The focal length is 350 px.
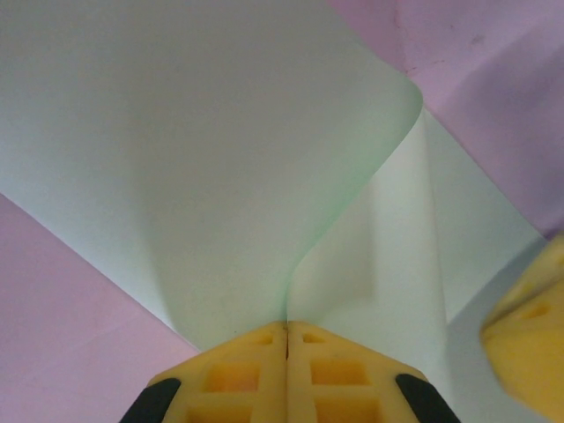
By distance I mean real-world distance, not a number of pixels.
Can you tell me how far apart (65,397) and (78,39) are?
0.291ft

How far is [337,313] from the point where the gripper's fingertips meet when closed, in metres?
0.016

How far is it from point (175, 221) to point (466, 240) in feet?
0.297

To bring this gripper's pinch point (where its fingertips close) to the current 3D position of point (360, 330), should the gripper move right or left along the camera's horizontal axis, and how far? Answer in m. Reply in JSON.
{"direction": "right", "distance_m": 0.021}

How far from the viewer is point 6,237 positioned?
8.1cm

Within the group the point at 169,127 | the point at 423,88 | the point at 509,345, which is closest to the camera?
the point at 509,345

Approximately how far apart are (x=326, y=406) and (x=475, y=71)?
0.381ft

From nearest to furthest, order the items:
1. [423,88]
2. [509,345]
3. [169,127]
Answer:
[509,345] → [169,127] → [423,88]

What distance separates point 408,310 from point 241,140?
7.1 cm

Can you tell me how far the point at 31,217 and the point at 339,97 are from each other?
0.290ft

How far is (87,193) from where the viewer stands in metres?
0.086

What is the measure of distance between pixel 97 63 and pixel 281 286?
7.6 centimetres

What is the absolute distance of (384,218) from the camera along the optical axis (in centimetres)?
10.4

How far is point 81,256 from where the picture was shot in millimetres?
85

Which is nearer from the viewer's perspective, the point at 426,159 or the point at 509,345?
the point at 509,345

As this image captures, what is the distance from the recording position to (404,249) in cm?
10.5

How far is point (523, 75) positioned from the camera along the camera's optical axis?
122 mm

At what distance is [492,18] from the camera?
12.1cm

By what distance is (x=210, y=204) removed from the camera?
93mm

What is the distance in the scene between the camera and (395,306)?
0.339 feet

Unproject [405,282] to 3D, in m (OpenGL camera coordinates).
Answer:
(0.037, -0.022, -0.104)

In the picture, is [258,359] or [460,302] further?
[460,302]

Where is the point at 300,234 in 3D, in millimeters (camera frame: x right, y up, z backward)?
(5, -7, -98)

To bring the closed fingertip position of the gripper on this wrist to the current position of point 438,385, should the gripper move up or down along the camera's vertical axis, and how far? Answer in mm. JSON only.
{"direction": "down", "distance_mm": 19}

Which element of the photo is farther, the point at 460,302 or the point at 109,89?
the point at 460,302

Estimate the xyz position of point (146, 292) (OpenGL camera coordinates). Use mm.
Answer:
(-35, -21, -88)

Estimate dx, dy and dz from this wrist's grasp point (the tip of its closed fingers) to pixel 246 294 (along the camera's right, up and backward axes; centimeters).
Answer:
(-1.1, 1.2, -0.1)
